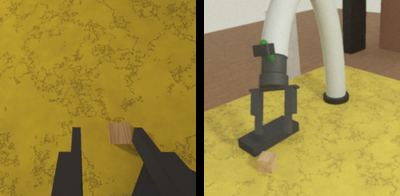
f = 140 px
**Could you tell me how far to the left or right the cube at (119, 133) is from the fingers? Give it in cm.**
right by 3.6 centimetres

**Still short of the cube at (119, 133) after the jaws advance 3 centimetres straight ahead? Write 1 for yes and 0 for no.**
1

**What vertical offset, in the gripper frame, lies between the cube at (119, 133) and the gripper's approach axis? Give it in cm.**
down by 3.6 centimetres

